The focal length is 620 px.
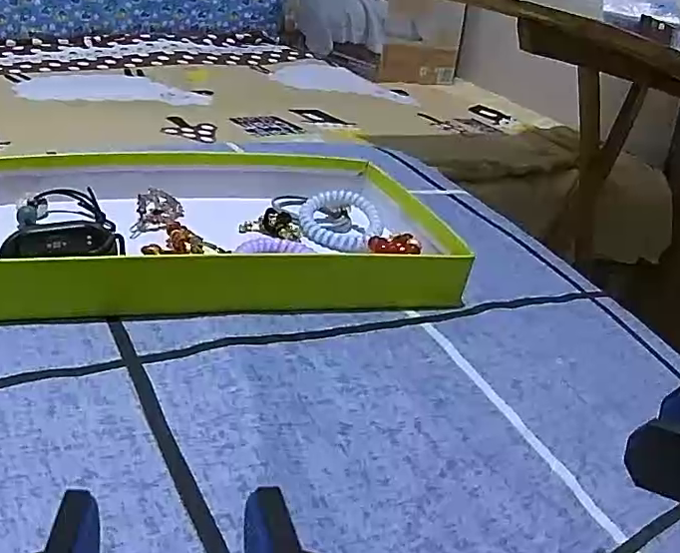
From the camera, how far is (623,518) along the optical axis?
0.750 feet

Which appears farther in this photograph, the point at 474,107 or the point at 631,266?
the point at 474,107

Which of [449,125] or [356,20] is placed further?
[356,20]

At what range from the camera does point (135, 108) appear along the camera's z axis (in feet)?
2.920

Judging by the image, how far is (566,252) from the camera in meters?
0.999

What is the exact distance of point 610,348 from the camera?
13.94 inches

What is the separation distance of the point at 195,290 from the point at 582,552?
0.677 ft

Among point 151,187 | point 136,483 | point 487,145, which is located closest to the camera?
point 136,483

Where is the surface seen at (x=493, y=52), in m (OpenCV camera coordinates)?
(0.428, -0.582, 1.515)

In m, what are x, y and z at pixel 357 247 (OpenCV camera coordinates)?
(0.011, -0.018, 0.381)

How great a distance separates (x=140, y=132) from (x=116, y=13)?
0.785 m

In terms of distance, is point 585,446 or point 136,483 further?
point 585,446

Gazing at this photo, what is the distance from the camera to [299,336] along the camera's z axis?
0.291m

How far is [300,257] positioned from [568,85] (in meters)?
1.313

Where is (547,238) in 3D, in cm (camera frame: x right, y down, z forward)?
(33.7, -6.6, 94.8)

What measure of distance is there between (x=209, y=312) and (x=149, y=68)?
1.071 metres

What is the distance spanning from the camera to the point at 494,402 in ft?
0.920

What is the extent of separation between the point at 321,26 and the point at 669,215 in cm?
94.6

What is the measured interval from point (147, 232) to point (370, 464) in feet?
0.676

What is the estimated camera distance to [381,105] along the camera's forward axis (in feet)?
3.854

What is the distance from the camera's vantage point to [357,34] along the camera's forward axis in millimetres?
1421

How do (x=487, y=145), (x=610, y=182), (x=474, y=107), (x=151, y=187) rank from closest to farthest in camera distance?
(x=151, y=187)
(x=487, y=145)
(x=610, y=182)
(x=474, y=107)

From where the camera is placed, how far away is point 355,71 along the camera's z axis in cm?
145.6
